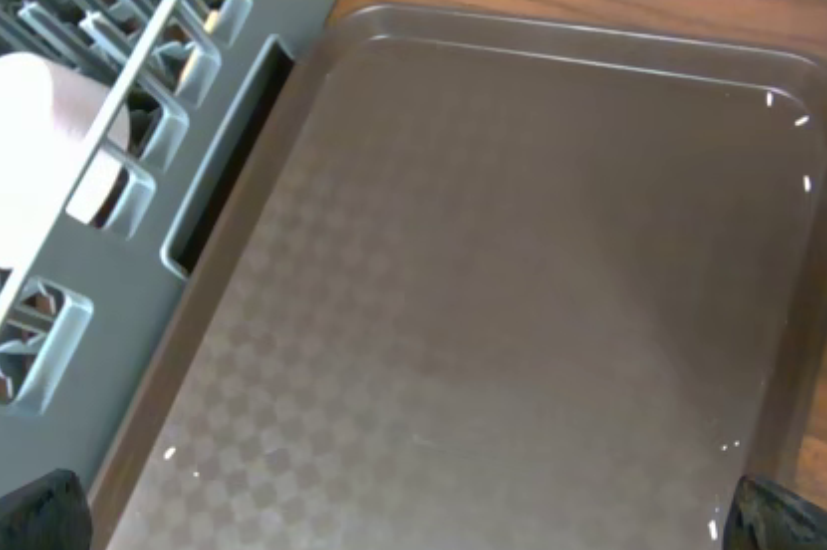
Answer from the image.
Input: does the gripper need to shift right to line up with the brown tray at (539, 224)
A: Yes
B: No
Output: A
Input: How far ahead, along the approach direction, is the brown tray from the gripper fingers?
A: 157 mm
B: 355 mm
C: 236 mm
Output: C
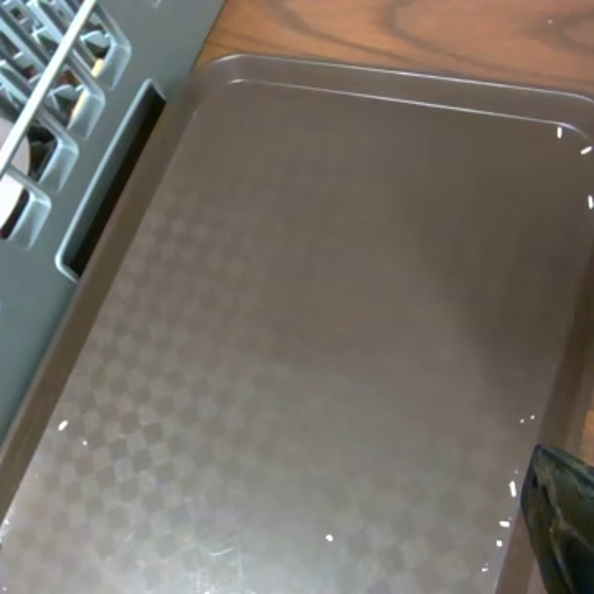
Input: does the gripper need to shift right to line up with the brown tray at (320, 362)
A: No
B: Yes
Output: B
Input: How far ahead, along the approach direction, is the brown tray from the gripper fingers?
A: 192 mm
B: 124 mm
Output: A
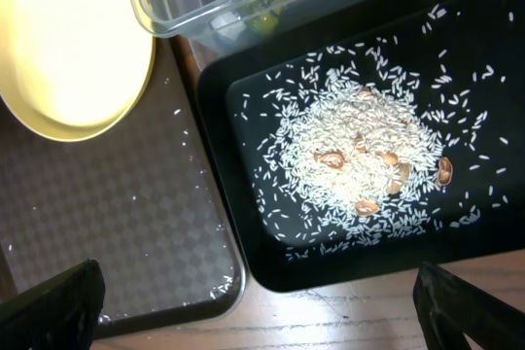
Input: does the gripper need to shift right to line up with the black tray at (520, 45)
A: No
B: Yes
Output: B
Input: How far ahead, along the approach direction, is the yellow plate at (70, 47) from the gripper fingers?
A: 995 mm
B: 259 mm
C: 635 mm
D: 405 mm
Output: B
